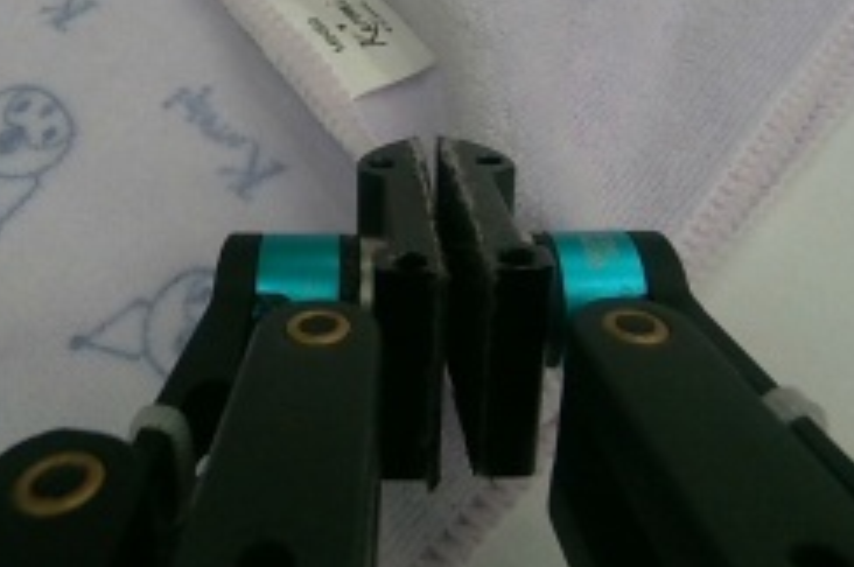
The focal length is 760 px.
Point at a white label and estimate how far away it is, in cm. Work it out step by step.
Pixel: (355, 26)
Endpoints: (319, 54), (382, 4)
Apparent size = sqrt((382 - 319)^2 + (54 - 4)^2) = 80 px
Physical size: about 1.5 cm
Distance = focal length * physical size / apparent size = 760 * 1.5 / 80 = 14.2 cm
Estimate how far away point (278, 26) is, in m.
0.14
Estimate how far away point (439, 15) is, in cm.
13.6
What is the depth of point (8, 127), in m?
0.14
